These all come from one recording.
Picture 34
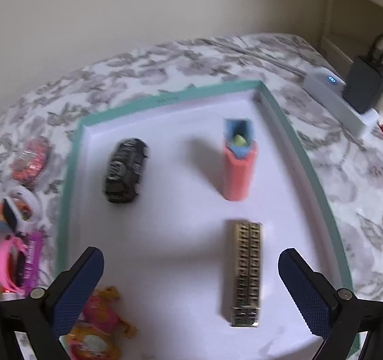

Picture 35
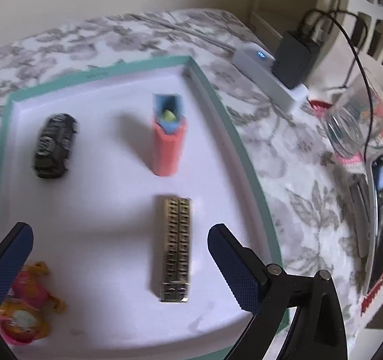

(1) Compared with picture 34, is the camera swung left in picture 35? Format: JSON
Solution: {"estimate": "no"}
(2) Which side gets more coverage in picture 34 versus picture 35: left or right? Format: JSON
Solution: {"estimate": "left"}
